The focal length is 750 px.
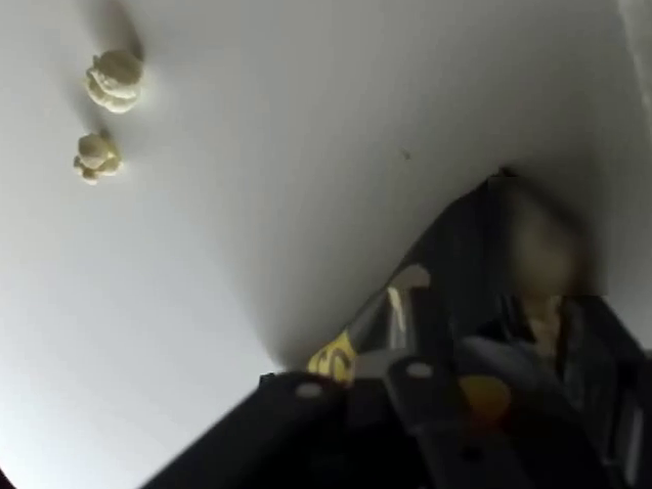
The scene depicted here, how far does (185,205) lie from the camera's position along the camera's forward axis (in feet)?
0.905

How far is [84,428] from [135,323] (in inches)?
6.30

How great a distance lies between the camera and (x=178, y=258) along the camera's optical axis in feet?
0.984

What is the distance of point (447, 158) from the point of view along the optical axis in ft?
0.651

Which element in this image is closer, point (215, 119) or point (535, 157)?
point (535, 157)

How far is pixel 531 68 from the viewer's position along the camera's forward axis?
0.171m

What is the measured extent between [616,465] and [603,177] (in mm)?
72

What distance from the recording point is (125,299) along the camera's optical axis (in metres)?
0.344

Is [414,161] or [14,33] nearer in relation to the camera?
[414,161]

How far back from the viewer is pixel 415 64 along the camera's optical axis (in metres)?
0.188

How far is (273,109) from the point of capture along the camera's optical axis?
0.224 m

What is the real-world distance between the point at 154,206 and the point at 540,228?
6.15 inches

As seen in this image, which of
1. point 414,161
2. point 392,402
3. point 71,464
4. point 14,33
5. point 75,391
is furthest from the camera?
point 71,464

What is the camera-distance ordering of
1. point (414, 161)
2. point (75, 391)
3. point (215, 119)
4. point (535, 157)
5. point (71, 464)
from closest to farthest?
point (535, 157) → point (414, 161) → point (215, 119) → point (75, 391) → point (71, 464)

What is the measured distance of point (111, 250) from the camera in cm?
32.5

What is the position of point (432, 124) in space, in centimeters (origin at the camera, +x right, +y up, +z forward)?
(2.8, 3.1, 19.5)

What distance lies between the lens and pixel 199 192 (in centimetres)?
26.7

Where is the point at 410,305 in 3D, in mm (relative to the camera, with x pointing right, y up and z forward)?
(18, -13, 157)

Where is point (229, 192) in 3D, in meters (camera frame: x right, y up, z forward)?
(-0.033, 0.018, 0.258)

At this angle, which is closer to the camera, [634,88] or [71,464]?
[634,88]

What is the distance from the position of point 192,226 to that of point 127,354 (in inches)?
4.96

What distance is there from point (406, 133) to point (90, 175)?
13.7 cm

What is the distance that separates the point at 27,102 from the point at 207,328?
0.373 ft
